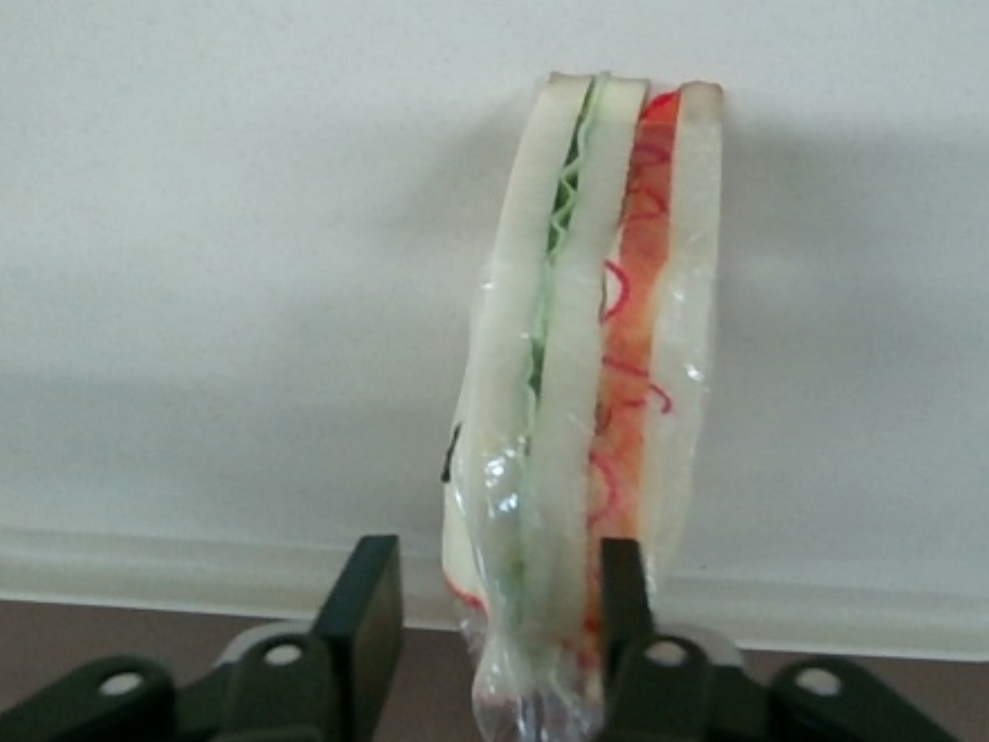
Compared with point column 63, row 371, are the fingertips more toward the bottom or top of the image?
bottom
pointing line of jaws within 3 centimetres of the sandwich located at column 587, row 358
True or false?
false
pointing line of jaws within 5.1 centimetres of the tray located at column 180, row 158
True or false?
false
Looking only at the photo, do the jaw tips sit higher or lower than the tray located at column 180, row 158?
lower
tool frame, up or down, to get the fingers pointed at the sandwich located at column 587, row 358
up
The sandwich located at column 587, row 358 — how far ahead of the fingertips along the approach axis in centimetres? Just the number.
0.6
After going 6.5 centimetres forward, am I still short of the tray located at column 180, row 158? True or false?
true
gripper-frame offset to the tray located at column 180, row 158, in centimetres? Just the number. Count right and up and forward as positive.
-9.0, 7.8, 8.2
